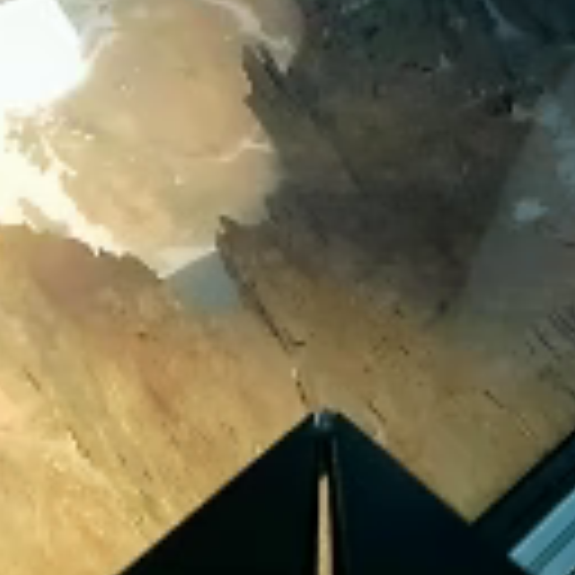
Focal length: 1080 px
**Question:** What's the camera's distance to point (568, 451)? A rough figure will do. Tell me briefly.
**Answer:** 68 cm or so.

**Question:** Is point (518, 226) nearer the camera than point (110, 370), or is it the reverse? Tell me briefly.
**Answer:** Looks like point (110, 370).

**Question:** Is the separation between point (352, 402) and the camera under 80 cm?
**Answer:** yes

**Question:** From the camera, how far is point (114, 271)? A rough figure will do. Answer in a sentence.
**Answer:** It's roughly 58 cm from the lens.

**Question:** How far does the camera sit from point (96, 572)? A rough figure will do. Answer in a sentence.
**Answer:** It's 53 cm away.

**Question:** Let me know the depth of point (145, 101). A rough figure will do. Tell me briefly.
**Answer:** Somewhere near 61 cm.

